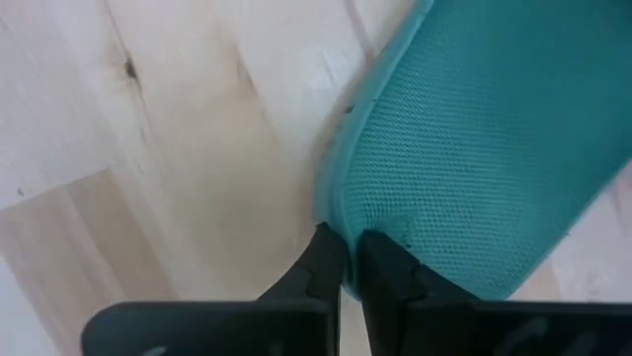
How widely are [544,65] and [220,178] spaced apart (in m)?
0.115

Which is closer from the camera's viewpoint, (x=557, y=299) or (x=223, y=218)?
(x=223, y=218)

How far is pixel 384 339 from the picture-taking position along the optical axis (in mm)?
70

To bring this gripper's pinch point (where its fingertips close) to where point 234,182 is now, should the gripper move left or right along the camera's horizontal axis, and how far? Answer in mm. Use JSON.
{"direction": "left", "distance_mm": 34}

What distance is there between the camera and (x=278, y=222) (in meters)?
0.094

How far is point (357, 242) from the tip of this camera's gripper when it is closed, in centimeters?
1.7

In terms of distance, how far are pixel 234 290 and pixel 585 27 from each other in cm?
14.7

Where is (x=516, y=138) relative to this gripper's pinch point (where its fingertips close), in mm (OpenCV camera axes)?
(60, -33, 3)

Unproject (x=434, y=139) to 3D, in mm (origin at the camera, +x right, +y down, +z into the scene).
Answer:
(38, -13, 104)

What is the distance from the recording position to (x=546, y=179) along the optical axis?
116 millimetres

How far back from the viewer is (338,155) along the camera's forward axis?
0.097 meters

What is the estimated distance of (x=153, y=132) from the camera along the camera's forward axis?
0.084 meters

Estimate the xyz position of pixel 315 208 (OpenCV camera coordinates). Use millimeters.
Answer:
(-1, 9, 99)

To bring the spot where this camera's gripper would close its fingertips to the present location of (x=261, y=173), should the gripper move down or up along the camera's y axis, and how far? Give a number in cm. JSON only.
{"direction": "up", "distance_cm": 2.0}

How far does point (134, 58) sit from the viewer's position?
82mm

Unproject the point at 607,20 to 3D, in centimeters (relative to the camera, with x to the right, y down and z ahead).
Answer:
(10.3, -5.6, 11.3)

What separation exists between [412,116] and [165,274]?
87mm

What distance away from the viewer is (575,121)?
0.382ft

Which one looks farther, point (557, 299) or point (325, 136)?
point (557, 299)

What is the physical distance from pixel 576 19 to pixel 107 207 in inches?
6.33

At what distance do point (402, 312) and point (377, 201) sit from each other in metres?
0.046

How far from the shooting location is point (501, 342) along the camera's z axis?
1.43 inches

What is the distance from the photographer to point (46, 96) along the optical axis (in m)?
0.078

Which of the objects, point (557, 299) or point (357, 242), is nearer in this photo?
point (357, 242)
